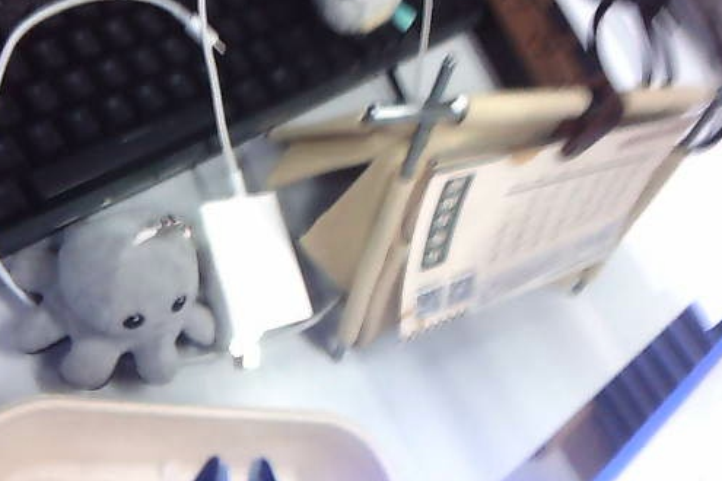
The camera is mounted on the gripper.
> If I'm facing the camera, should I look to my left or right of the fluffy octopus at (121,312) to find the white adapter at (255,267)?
Left.
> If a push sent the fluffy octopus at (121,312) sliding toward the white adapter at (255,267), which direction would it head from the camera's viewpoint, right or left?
Right.
